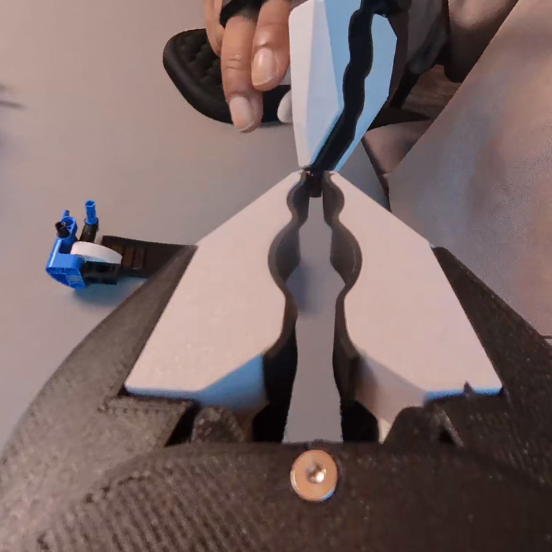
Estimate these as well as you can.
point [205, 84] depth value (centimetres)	31.6
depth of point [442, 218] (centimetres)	25.9
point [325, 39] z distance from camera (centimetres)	13.3
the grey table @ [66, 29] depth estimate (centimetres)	33.4
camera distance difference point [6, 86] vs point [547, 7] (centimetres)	7.1
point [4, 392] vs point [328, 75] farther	point [4, 392]
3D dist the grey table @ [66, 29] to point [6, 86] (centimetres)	9.4
